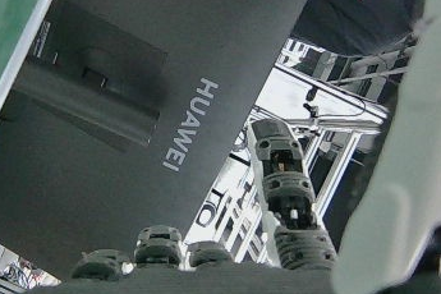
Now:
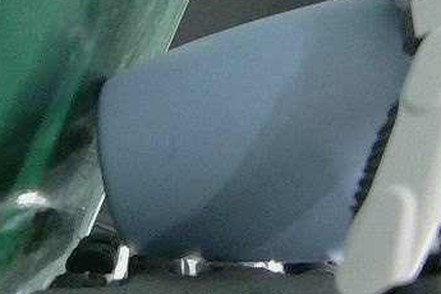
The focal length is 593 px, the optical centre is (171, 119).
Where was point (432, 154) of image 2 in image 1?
moved
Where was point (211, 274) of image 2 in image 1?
on the gripper
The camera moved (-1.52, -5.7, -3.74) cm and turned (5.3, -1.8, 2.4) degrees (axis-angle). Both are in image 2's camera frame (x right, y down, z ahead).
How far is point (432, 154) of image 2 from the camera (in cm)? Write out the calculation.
Match in image 1: it moved, so can't triangulate
Depth ≈ 7.2 cm
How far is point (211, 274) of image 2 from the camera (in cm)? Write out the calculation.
Match in image 1: it moves with the camera, so can't triangulate
Depth ≈ 10.7 cm
